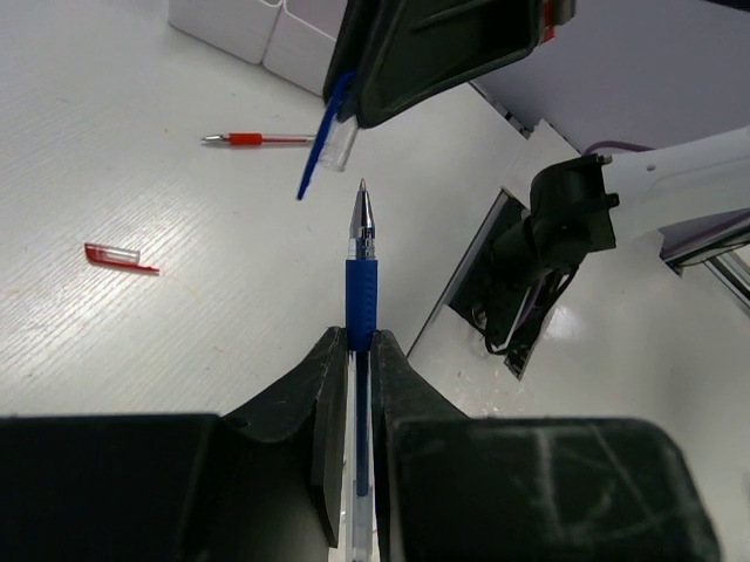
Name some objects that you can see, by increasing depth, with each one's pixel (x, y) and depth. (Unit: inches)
1. red pen cap: [99, 254]; 12.6 in
2. red pen: [231, 138]; 16.1 in
3. white box: [241, 28]; 16.7 in
4. white box: [300, 49]; 17.2 in

